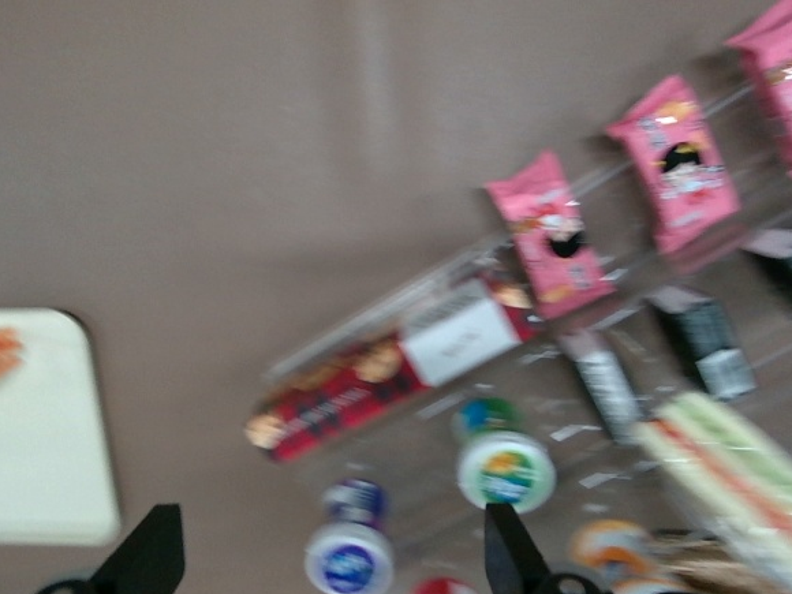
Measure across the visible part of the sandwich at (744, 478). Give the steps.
Physical size ≈ 5.8 cm
Endpoints: (709, 517), (776, 445)
Size in pixels = √((776 − 709)² + (517 − 445)²) = 98 px
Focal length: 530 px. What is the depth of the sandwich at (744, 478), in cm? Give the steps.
Depth = focal length × physical size / size in pixels = 530 × 5.8 / 98 = 31.4 cm
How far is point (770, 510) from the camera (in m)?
0.30
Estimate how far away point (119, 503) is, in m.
0.58
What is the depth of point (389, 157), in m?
0.47
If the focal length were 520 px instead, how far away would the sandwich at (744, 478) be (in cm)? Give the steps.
Depth = focal length × physical size / size in pixels = 520 × 5.8 / 98 = 30.8 cm
